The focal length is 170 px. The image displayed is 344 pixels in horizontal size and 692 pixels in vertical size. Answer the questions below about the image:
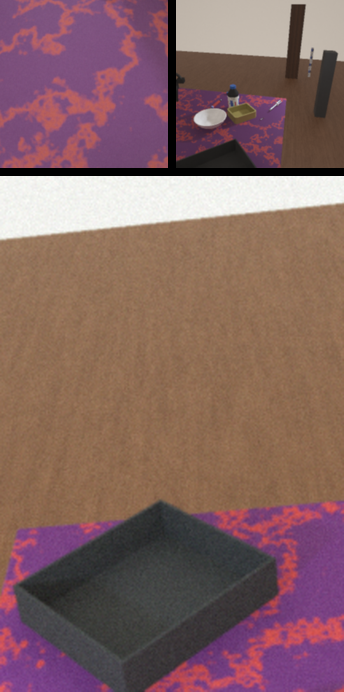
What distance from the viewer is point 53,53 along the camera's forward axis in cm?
15.4

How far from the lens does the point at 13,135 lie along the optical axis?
0.142 meters

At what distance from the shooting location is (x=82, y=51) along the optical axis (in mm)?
154

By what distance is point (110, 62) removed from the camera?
151 millimetres

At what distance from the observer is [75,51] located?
6.06 inches

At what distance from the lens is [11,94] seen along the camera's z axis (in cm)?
14.9

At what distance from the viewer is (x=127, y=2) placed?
0.163m
